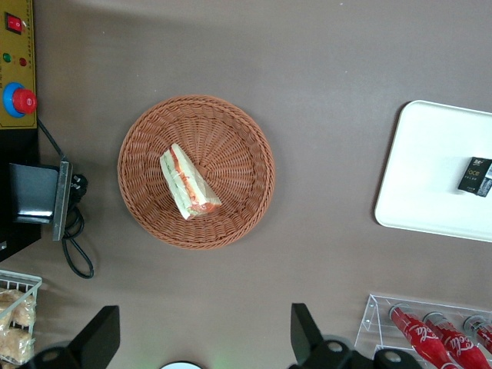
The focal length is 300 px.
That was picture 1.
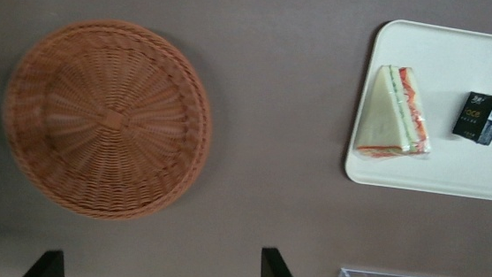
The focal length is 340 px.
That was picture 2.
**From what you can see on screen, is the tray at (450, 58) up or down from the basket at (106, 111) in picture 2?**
up

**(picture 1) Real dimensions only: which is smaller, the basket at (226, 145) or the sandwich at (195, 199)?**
sandwich

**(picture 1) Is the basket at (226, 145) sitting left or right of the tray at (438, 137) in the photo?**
left

